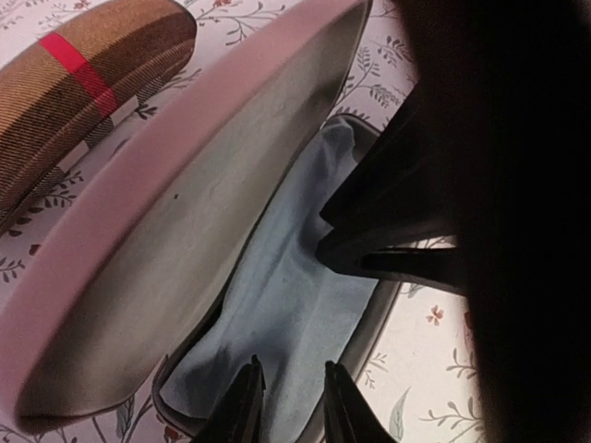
Q: how far are the fingertips from the light blue cloth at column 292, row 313? Answer: 31 mm, roughly.
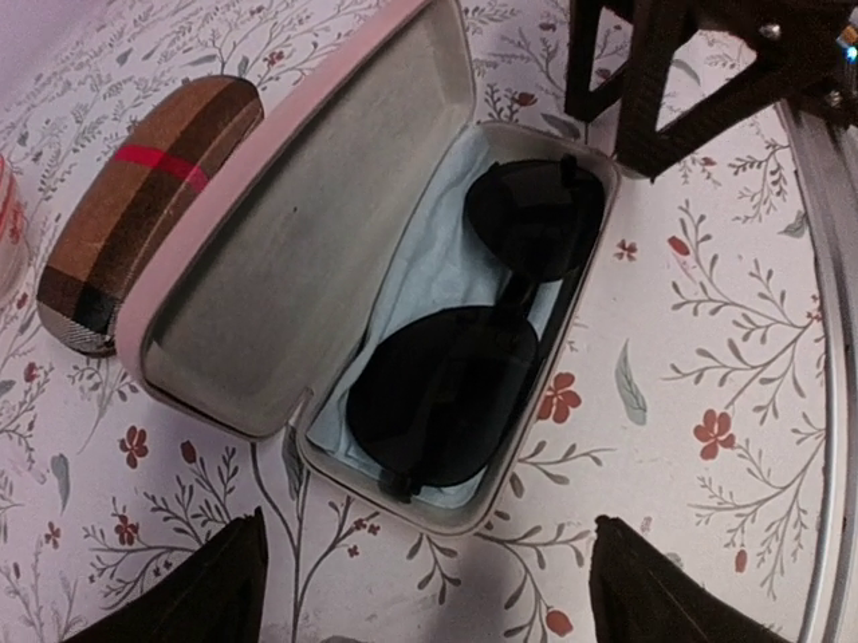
Q: how far are the fingertips from the light blue cloth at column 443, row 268? Answer: 102 mm, roughly.
